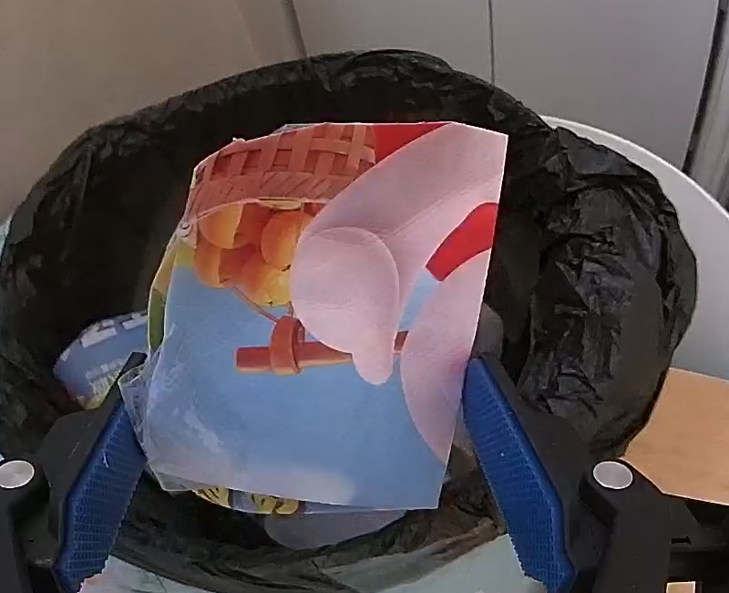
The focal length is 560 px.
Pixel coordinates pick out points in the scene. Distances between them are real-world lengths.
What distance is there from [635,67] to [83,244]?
118.4 cm

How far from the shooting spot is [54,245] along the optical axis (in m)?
0.23

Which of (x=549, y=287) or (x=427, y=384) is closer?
(x=427, y=384)

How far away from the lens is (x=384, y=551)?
0.13m

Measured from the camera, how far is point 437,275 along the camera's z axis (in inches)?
4.49

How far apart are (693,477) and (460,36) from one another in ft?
3.72

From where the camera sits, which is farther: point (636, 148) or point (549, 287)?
point (636, 148)

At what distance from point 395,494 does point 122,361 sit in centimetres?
15.5

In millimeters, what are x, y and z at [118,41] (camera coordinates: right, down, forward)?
(-322, -331, 632)

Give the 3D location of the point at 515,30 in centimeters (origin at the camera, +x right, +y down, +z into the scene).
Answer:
(34.5, -56.7, 110.2)

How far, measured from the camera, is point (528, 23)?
1.08m

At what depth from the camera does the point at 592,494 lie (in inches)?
2.97

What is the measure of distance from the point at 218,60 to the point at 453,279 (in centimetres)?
84.4

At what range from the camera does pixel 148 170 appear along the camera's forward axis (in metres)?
0.27

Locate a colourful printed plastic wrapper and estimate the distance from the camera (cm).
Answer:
(305, 346), 10.6 cm

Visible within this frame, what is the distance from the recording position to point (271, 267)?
104 millimetres

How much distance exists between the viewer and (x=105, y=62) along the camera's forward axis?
626 millimetres

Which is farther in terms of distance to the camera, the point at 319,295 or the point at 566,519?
the point at 319,295
